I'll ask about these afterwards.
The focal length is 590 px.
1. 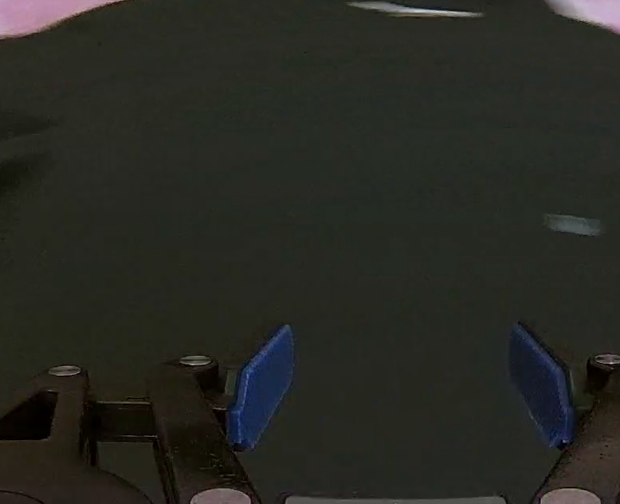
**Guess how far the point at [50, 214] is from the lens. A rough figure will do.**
32cm

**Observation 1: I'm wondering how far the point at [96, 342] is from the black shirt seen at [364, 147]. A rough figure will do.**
18cm

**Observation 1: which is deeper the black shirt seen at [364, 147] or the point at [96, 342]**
the black shirt seen at [364, 147]

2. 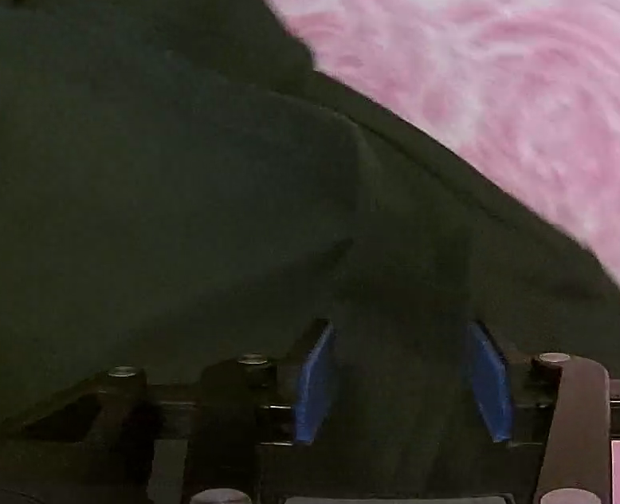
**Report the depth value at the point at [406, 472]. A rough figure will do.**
17cm

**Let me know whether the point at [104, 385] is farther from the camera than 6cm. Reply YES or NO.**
YES

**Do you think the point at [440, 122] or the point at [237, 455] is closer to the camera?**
the point at [237, 455]

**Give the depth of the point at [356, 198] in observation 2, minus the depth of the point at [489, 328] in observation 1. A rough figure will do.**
-9cm

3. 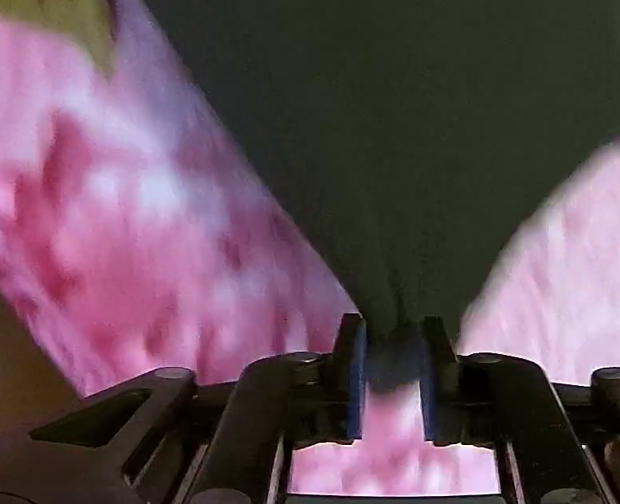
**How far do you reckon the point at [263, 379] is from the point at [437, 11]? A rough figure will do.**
15cm

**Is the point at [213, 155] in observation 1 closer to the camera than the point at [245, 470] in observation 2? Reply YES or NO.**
NO

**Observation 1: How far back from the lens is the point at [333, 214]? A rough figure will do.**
32cm

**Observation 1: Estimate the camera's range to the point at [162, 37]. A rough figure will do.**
39cm

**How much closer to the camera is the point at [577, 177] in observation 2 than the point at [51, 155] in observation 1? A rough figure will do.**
12cm

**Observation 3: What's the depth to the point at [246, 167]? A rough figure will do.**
17cm

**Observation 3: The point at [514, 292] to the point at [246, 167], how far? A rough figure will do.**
16cm

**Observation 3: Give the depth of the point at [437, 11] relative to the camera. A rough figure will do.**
18cm

